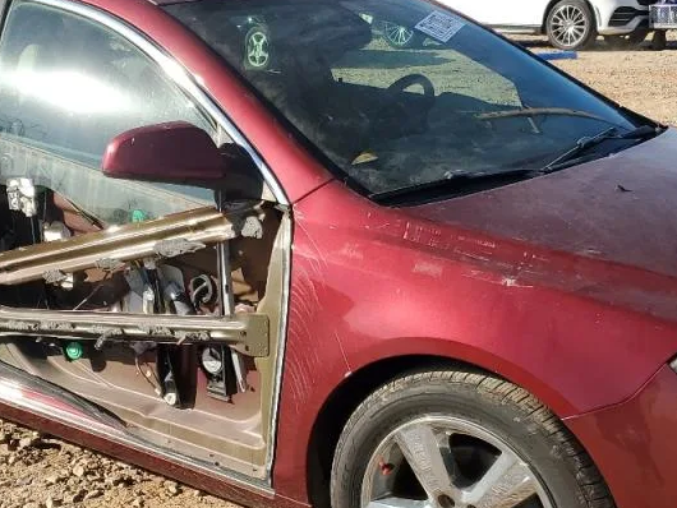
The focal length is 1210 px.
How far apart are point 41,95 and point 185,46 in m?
0.55

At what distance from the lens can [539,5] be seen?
1899 centimetres

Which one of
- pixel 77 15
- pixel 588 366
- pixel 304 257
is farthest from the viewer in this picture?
pixel 77 15

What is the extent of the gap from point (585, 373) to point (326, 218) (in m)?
0.77

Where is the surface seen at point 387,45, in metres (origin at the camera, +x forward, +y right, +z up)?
(3.75, 0.15, 0.64)

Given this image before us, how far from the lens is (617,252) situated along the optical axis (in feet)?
8.91

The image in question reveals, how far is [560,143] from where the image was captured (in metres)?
3.57

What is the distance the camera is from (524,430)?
2.58 metres

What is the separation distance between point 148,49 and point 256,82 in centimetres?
34

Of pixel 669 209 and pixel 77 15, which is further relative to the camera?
pixel 77 15

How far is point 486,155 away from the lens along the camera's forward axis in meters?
3.36

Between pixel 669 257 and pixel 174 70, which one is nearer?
pixel 669 257

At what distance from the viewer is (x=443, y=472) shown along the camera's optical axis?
276cm

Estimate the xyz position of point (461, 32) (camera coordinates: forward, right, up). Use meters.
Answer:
(4.11, 0.42, 0.75)

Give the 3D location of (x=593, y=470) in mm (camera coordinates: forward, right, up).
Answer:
(2544, 538, -457)

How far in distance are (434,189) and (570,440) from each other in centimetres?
80

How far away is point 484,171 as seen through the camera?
3237mm

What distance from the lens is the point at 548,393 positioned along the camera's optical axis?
8.36 feet

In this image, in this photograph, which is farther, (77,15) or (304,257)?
(77,15)

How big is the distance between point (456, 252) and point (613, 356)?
448 mm

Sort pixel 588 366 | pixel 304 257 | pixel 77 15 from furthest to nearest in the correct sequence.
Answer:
pixel 77 15, pixel 304 257, pixel 588 366

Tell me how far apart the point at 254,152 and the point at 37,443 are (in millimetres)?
1621

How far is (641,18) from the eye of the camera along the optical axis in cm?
1893
